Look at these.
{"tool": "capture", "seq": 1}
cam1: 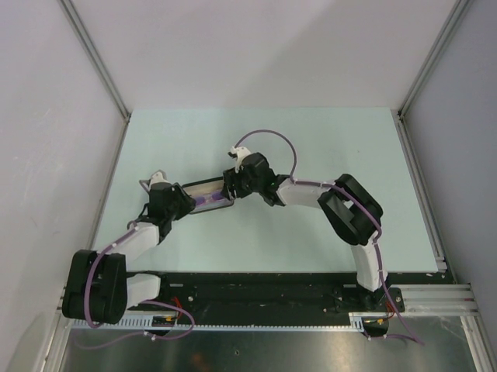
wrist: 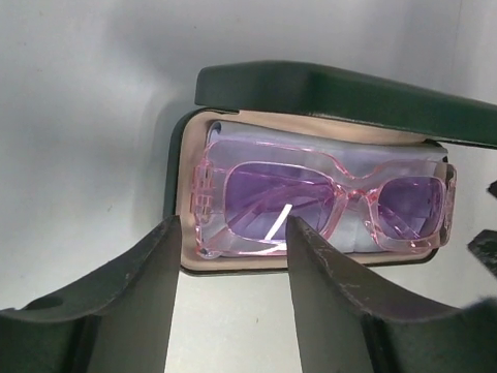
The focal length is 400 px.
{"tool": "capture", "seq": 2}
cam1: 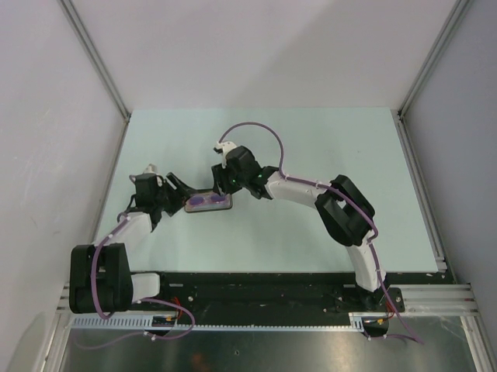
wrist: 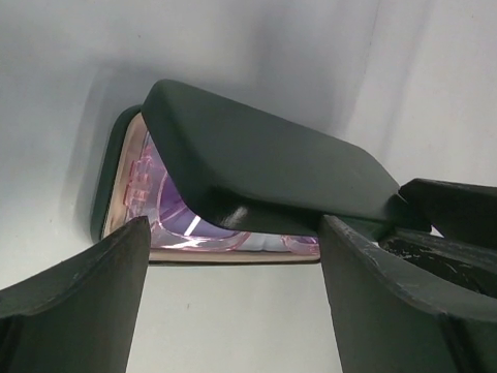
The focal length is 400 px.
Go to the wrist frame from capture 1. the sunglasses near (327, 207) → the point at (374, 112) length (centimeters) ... 8.4
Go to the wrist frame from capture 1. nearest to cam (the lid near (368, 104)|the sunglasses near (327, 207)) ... lid
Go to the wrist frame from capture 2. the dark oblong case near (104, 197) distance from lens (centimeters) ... 17.2
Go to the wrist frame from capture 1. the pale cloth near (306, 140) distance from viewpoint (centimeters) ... 17.5
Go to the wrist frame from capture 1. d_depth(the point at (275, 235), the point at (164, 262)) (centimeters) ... 6.8
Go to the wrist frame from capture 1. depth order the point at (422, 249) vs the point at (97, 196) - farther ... point at (422, 249)
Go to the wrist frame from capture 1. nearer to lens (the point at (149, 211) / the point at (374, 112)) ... point at (374, 112)
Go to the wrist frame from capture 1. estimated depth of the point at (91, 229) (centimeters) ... 15.7
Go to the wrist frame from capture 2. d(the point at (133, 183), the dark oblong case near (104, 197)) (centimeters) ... 1.5
